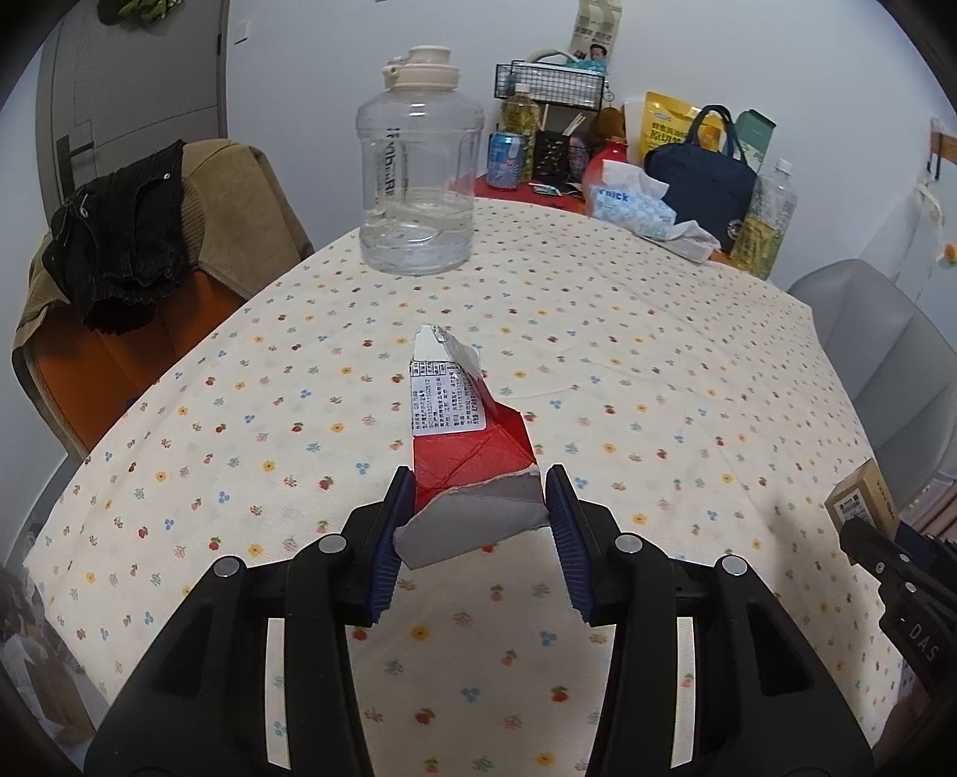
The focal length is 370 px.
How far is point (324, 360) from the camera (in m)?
0.247
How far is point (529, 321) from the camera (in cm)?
30.2
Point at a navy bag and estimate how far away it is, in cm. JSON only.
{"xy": [709, 184], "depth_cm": 50.1}
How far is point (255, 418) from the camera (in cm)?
20.1
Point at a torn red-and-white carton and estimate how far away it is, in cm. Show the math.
Position in the image: (477, 470)
Endpoints: (413, 446), (534, 457)
Apparent size = √((534 - 413)² + (457 - 446)²) = 121 px
Actual size ≈ 4.4 cm
Depth = focal length · actual size / apparent size = 370 · 4.4 / 121 = 13.5 cm
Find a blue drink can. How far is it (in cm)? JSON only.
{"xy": [506, 147], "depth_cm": 57.9}
